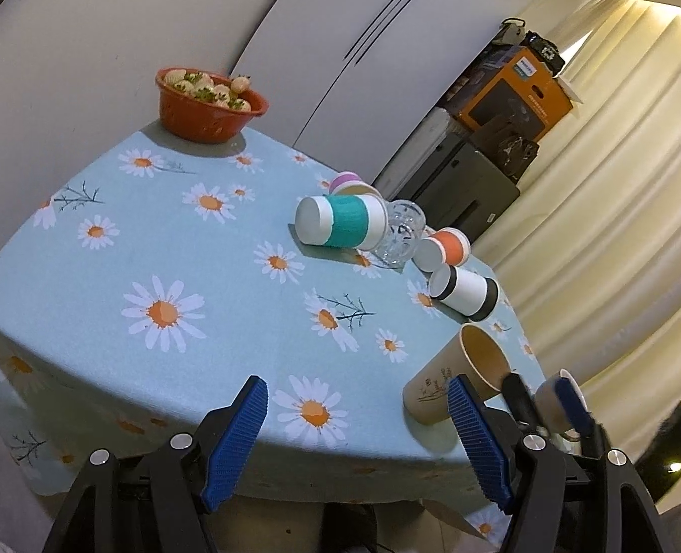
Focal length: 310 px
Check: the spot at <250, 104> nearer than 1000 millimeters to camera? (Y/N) Y.
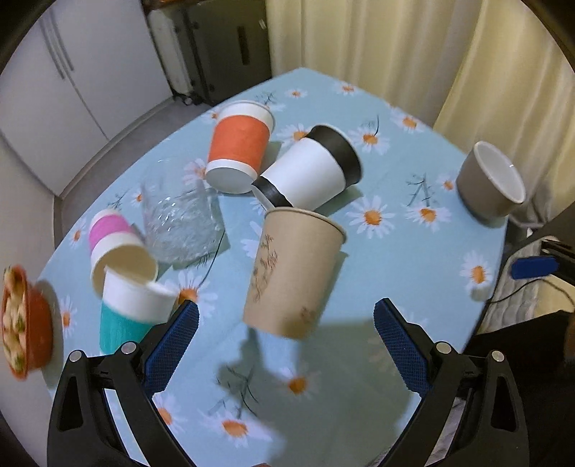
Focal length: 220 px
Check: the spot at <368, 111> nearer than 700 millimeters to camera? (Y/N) Y.
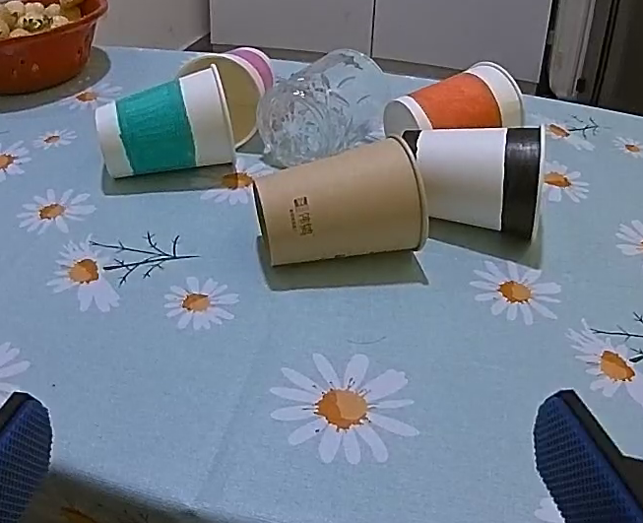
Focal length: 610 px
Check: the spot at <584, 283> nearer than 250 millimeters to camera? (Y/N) N.
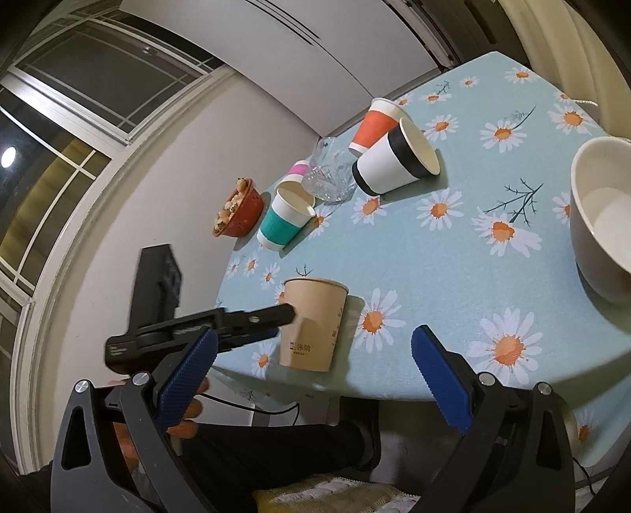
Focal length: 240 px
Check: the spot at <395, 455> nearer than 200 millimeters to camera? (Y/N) N.
